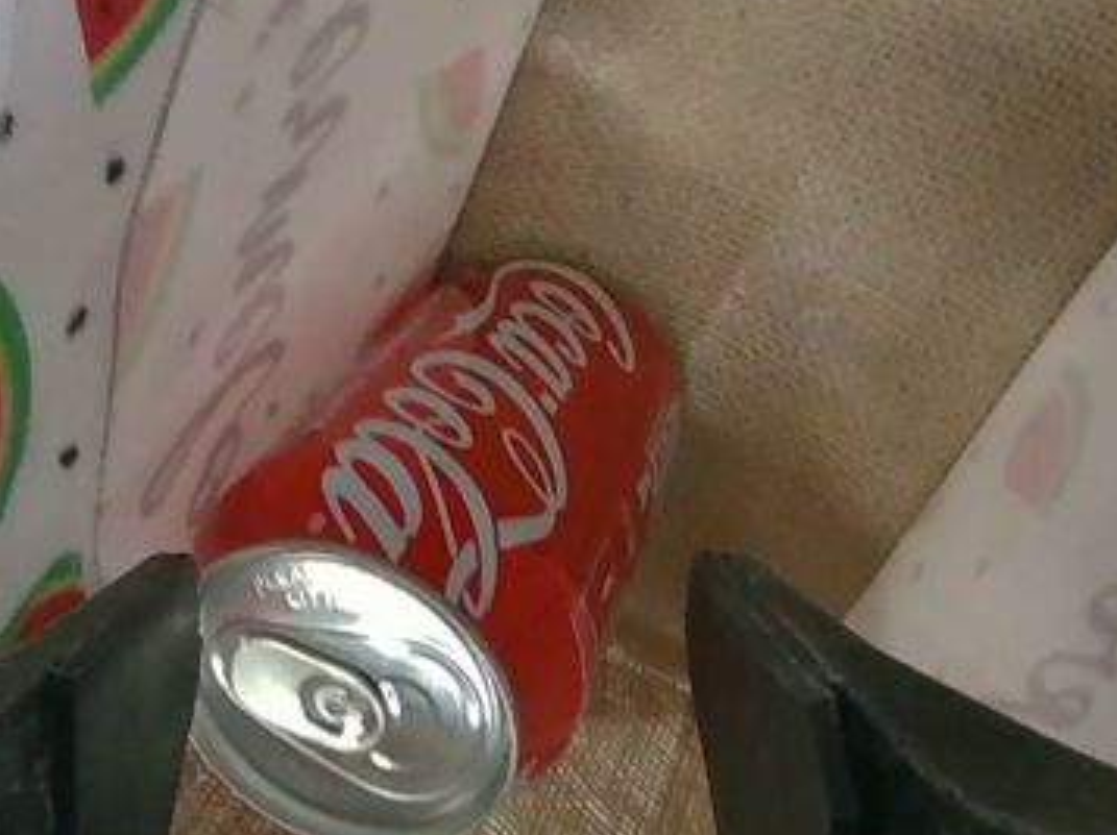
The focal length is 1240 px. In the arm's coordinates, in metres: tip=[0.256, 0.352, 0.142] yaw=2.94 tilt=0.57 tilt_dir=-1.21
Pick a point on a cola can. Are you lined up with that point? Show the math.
Cola can: pixel (420, 561)
Going straight down, the gripper lands at: (567, 399)
Error right in the image ≈ -0.008 m
Error up in the image ≈ -0.008 m
Image right, in the arm's axes = (cos(yaw), sin(yaw)) = (cos(2.94), sin(2.94)) = (-0.980, 0.200)
Image up, in the arm's axes = (-sin(yaw), cos(yaw)) = (-0.200, -0.980)
Move = error right × image right + error up × image up = -0.008 × (-0.980, 0.200) + (-0.008) × (-0.200, -0.980) = (0.009, 0.006) m
Goal = tip + move = (0.256, 0.352) + (0.009, 0.006) = (0.265, 0.358) m
Length of the move = √(0.009² + 0.006²) = 0.011 m
Lined up (within 0.02 m)? 0.011 < 0.02, so yes
